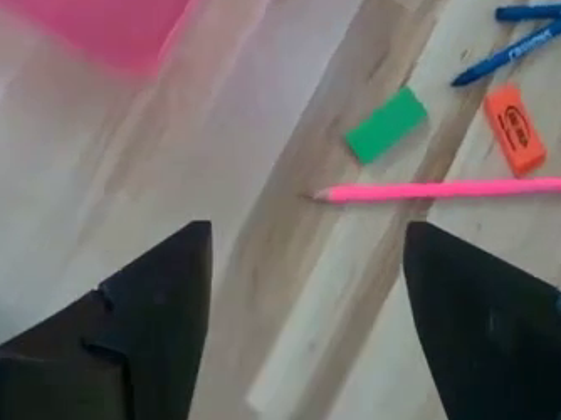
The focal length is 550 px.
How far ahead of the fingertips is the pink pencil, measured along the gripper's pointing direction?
It's 18 cm.
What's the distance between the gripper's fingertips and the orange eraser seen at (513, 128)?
Looks like 24 cm.
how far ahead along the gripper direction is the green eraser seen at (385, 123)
19 cm along the approach axis.
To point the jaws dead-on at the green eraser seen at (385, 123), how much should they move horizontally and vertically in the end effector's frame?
It's 5 cm right and 3 cm down in the gripper's frame.
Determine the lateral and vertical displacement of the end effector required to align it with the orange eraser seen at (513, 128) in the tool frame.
It's 13 cm right and 4 cm down.
